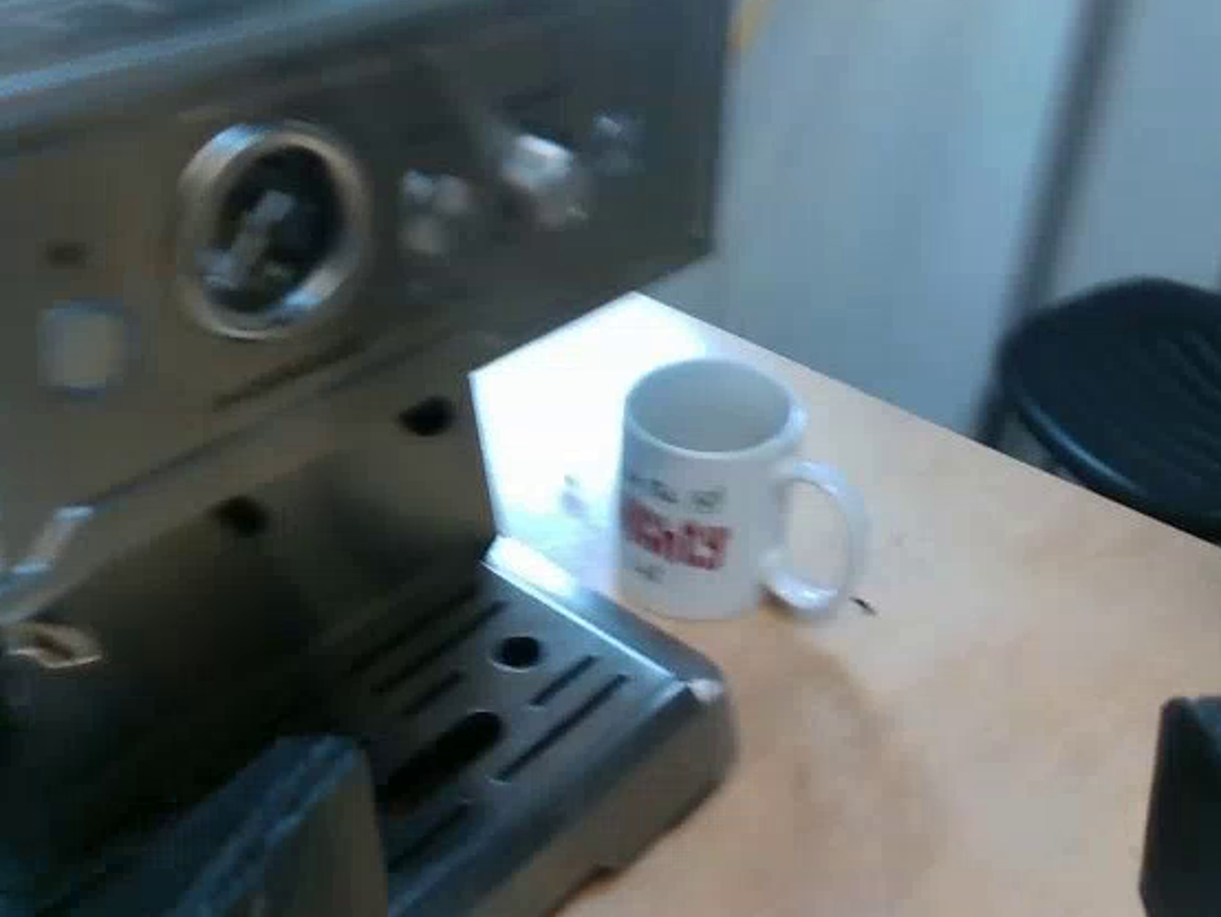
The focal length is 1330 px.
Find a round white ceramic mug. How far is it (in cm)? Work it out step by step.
Position in the image: (706, 486)
Edges: (741, 360), (741, 611)
Span in the image = 611 − 360 = 251 px
Physical span ≈ 11.4 cm
Distance = focal length × physical span / span in the image = 1330 × 11.4 / 251 = 60.4 cm
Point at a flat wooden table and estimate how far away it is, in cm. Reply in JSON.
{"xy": [992, 684], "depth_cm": 58.8}
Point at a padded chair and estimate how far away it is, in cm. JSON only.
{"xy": [1213, 375], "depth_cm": 115.1}
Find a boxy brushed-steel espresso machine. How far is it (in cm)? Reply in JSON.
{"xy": [331, 199], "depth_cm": 27.9}
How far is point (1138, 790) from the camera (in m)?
0.545
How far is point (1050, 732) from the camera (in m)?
0.567
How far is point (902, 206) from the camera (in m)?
1.351
